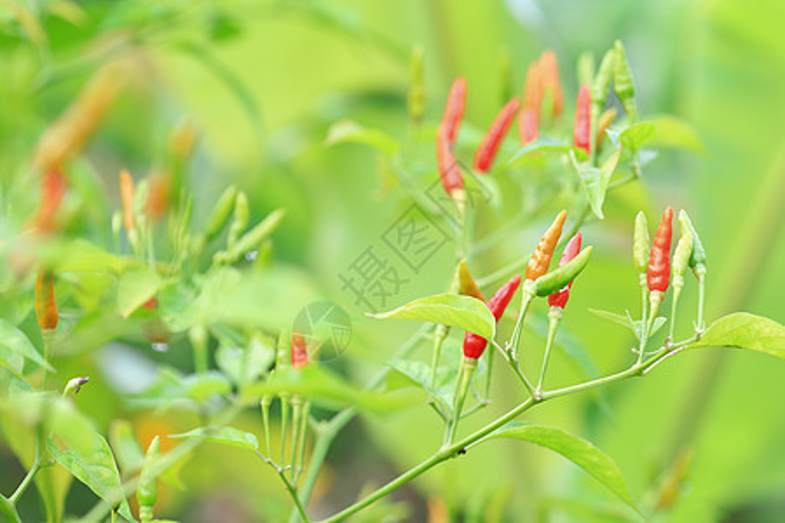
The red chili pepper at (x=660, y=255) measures 0.7 centimetres across.
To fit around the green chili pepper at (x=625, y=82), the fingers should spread 0.7 centimetres.
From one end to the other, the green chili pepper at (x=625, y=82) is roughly 3.4 centimetres.
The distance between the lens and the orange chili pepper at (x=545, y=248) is 47.2 centimetres.
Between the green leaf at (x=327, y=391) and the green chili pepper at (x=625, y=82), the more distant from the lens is the green chili pepper.
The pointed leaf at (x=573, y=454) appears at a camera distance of 47.8 centimetres.
